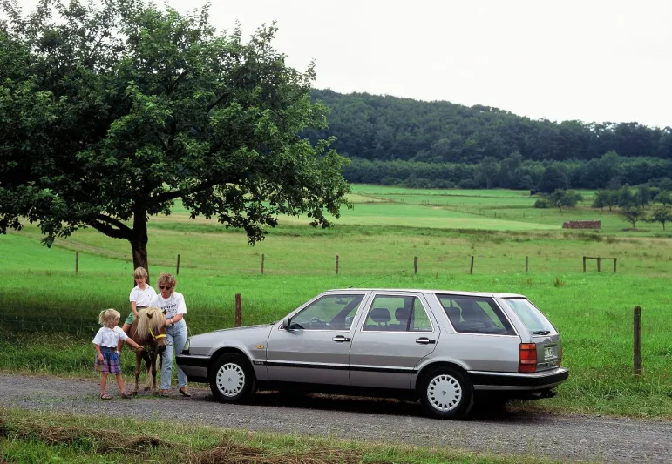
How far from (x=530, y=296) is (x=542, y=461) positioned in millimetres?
24869

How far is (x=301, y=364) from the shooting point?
39.2 ft

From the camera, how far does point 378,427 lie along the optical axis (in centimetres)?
1034

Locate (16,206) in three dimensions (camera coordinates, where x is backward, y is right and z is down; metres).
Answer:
(-19.77, -7.28, -0.58)

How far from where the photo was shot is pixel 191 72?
21.6m

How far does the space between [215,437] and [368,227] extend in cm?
6629

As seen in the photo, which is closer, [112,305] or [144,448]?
[144,448]

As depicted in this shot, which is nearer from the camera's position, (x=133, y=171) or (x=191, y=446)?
(x=191, y=446)

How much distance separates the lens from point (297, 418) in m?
11.0

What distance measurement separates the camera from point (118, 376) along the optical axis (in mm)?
12336

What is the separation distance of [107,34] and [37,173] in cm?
458

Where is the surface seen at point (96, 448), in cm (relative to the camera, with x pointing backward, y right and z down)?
(-900, -249, 226)

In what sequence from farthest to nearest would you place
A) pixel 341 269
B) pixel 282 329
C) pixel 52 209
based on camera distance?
pixel 341 269 → pixel 52 209 → pixel 282 329

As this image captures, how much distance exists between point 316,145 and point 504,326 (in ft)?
45.3

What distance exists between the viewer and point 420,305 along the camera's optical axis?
11656mm

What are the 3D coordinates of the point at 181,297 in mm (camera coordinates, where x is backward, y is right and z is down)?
(-12930, -2304, 976)

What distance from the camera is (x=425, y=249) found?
201 feet

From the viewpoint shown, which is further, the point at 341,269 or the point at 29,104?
the point at 341,269

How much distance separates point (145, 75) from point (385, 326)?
1207cm

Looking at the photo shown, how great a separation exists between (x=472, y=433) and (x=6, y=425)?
17.3 ft

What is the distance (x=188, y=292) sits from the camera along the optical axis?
108 feet

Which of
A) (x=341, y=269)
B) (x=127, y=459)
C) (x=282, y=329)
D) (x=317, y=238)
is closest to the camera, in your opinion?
(x=127, y=459)

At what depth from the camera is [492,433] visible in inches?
396
